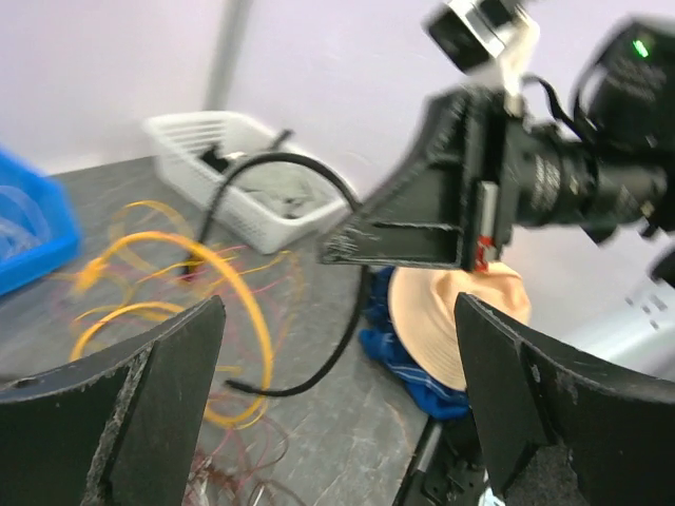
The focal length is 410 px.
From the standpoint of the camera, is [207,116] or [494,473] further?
[207,116]

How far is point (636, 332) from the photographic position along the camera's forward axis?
44.2 centimetres

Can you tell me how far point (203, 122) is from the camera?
82.9 centimetres

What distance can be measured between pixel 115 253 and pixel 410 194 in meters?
0.510

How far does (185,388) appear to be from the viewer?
11.2 centimetres

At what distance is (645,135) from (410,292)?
0.453m

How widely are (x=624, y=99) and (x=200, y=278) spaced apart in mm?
556

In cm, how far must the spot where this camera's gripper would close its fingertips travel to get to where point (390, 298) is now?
52.1

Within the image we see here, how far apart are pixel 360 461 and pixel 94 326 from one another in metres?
0.355

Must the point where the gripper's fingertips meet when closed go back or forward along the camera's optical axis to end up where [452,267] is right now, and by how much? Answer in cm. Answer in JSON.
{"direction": "forward", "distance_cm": 8.9}

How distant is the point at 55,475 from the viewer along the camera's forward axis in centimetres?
6.4

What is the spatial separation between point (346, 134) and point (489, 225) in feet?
2.078

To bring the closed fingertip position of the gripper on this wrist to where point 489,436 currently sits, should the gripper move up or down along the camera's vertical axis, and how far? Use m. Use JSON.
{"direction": "down", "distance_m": 0.032}

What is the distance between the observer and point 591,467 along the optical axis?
0.068m

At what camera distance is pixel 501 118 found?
0.216 m

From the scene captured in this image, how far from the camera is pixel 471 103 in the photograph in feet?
0.709

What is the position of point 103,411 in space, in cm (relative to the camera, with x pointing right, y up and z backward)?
(-4.4, -2.9, -7.5)

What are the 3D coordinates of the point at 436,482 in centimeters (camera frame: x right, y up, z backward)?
(11.3, -27.8, -49.9)

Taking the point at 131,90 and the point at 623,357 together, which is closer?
the point at 623,357

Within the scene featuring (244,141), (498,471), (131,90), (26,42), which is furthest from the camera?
(244,141)

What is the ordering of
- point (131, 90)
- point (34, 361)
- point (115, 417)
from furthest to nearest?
point (131, 90)
point (34, 361)
point (115, 417)

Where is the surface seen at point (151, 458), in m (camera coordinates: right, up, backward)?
(-0.044, -0.046, -0.093)

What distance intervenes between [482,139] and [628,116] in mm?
79

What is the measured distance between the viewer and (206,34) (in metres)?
0.794

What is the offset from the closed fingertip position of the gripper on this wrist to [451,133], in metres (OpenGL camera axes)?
(0.061, 0.085, -0.076)

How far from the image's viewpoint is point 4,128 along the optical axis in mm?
593

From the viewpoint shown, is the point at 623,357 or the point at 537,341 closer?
the point at 537,341
